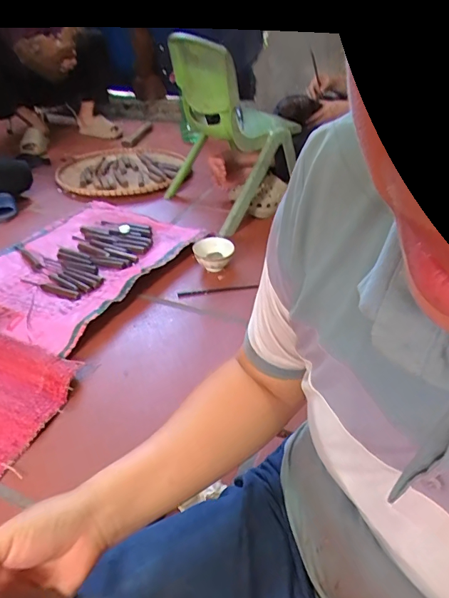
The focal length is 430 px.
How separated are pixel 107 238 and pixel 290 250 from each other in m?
1.025

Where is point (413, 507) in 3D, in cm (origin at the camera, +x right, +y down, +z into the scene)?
(10.7, 11.8, 24.4)

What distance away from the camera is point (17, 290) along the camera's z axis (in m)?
1.031

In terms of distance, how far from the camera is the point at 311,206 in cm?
27.9

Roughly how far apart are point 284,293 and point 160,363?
1.994 feet

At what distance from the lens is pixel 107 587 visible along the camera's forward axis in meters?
0.354

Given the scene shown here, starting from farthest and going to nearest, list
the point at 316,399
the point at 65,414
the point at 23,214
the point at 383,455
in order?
the point at 23,214, the point at 65,414, the point at 316,399, the point at 383,455

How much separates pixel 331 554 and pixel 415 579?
9.8 cm

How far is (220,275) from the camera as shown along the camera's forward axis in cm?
108.9

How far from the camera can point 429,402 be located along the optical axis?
221 mm

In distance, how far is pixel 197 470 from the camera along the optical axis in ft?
1.211

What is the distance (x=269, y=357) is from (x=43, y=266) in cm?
92.6

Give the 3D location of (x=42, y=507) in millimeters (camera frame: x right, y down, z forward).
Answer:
(-132, 152, 313)

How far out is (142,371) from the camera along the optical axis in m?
0.863

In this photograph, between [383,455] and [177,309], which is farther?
[177,309]

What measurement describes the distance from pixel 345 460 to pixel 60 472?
57.8 cm

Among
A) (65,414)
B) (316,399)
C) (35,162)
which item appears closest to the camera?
(316,399)

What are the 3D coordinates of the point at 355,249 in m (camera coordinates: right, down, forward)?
(0.079, -0.030, 0.261)

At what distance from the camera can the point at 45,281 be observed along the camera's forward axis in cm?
106.6

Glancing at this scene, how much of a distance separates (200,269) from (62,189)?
674 millimetres

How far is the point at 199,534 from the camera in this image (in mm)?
405

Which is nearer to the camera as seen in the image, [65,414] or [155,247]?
[65,414]

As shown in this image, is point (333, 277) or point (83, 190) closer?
point (333, 277)
